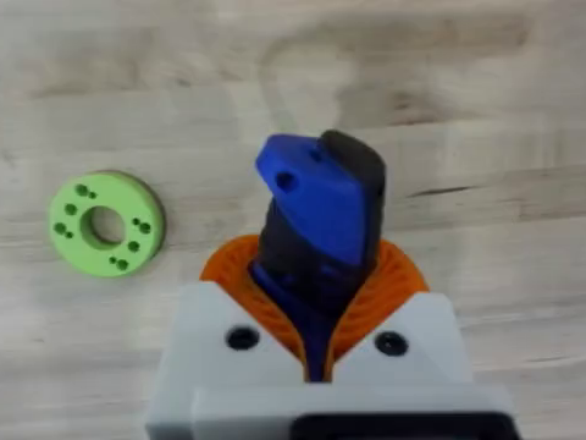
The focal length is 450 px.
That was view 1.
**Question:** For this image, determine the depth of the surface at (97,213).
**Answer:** Estimated at 388 mm.

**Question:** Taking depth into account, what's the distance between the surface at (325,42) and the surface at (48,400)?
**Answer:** Looks like 420 mm.

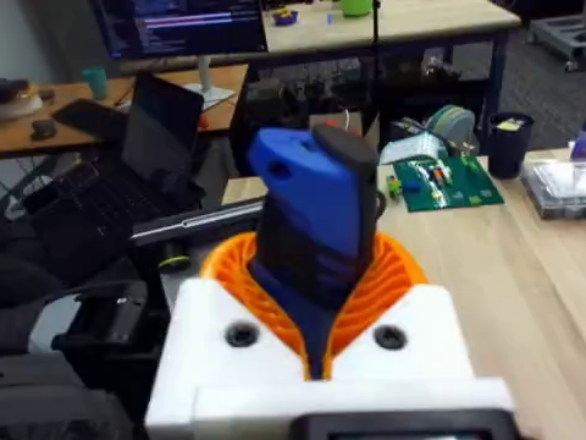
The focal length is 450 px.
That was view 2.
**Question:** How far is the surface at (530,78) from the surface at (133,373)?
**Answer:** About 4693 mm, straight-line.

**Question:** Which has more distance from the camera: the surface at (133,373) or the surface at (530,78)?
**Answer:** I think the surface at (530,78).

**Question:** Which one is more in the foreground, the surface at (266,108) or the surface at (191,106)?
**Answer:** The nearer one is the surface at (191,106).

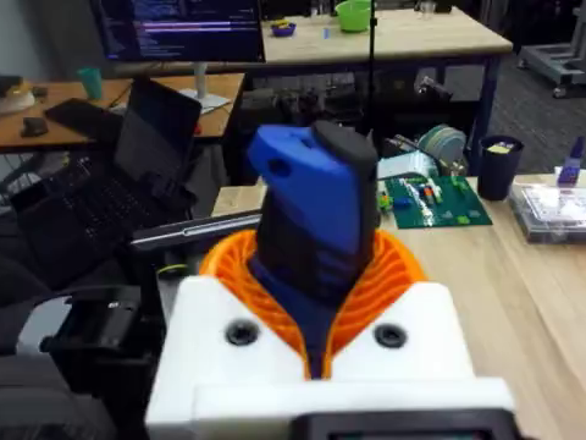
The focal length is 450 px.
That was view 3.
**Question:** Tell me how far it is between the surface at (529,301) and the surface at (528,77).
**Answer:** I'd say 5100 mm.

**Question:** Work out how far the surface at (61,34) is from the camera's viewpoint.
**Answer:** Estimated at 3584 mm.

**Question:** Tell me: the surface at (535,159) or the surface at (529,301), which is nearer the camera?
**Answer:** Pretty sure it's the surface at (529,301).

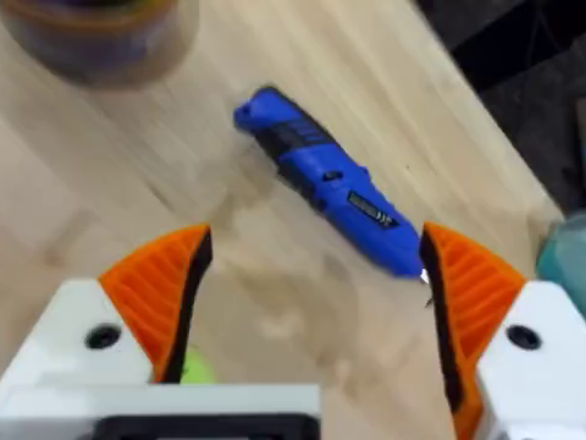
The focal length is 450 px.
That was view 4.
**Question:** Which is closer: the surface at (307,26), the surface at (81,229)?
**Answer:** The surface at (81,229) is closest.

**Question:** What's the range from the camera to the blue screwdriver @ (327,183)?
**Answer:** That's 354 mm.

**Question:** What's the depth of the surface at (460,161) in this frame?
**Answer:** Roughly 446 mm from the viewpoint.

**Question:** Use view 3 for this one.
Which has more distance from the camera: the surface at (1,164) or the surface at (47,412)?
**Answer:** The surface at (1,164).

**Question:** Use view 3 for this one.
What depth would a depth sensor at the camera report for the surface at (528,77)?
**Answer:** That's 4885 mm.

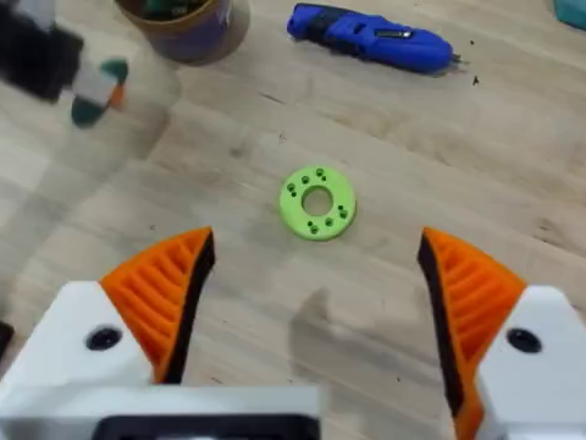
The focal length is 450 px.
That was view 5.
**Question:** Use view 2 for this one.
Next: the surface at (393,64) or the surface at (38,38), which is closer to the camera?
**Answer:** It looks like the surface at (393,64) is nearer.

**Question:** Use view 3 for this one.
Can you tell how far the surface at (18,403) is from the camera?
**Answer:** Looks like 407 mm.

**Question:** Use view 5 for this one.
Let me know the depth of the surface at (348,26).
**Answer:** It's 541 mm away.

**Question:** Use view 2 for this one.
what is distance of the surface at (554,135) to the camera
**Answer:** Looks like 3237 mm.

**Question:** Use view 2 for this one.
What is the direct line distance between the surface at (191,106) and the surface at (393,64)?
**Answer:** Approximately 2405 mm.

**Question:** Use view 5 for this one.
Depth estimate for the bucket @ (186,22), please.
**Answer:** Somewhere near 498 mm.

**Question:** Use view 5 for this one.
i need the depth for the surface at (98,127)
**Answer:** Close to 583 mm.

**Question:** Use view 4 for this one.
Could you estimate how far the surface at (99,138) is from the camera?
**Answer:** Roughly 336 mm from the viewpoint.

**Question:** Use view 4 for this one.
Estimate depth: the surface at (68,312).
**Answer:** I'd say 141 mm.

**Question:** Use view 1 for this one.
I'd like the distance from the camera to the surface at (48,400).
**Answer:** About 446 mm.

